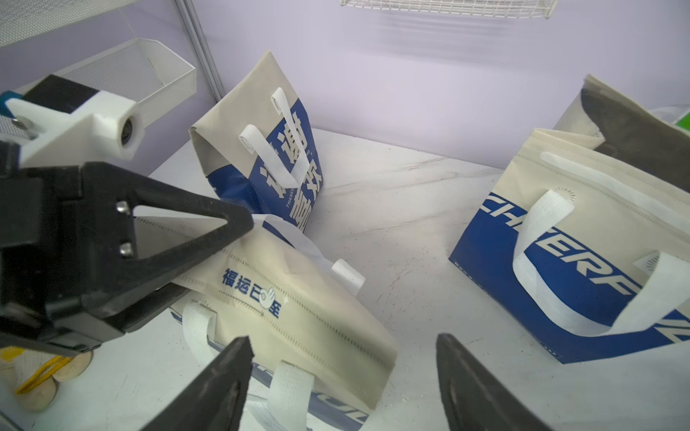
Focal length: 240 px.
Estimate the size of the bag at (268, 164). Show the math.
Actual size ≈ 23.1 cm
Edge pixels: (226, 95), (305, 224)
Apparent size = √((305 − 226)² + (224 − 95)²) = 151 px
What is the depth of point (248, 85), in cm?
32.4
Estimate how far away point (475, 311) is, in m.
0.389
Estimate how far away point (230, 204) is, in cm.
15.4
